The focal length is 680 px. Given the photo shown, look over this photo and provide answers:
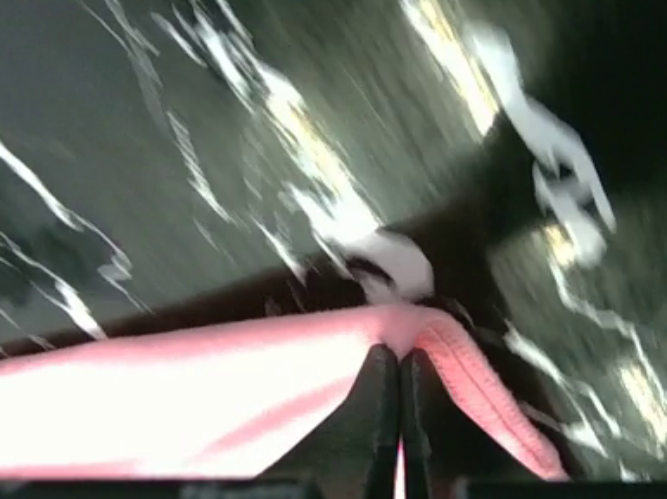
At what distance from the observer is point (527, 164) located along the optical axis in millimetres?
131

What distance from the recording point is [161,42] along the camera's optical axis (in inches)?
6.00

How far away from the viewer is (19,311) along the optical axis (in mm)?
261

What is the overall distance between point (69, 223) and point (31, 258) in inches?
1.24

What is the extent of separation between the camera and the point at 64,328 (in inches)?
10.03

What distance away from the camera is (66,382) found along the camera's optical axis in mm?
257

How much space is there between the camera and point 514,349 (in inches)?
6.47

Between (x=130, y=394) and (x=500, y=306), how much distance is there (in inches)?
5.54

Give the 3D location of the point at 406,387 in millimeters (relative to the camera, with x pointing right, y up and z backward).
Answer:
(13, -24, -116)

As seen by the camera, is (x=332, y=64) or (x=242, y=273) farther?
(x=242, y=273)

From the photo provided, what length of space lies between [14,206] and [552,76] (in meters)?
0.169

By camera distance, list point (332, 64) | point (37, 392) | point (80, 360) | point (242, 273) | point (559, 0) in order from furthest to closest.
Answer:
point (37, 392) → point (80, 360) → point (242, 273) → point (332, 64) → point (559, 0)

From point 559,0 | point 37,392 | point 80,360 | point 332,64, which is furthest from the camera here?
point 37,392

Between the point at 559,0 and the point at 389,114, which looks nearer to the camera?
the point at 559,0

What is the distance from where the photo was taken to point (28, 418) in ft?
0.929

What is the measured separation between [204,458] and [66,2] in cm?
15.0

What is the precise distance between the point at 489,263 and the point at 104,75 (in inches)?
3.94

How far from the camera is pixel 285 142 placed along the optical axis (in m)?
0.155

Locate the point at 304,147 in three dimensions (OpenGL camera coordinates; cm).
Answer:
(-0.6, 2.3, -15.3)

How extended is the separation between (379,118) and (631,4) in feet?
0.175

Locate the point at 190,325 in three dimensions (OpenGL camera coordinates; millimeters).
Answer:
(-44, -24, -218)

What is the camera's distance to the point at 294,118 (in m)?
0.150

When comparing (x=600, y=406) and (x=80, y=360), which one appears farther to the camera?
(x=80, y=360)
